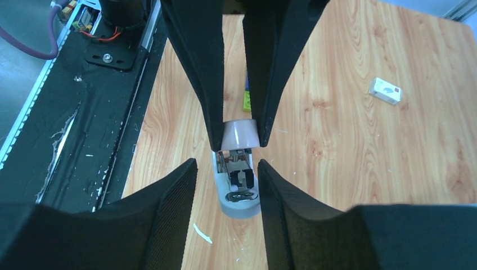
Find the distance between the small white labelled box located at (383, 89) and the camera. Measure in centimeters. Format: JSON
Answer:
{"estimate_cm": 45.0}
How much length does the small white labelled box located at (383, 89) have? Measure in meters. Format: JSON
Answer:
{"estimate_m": 0.061}
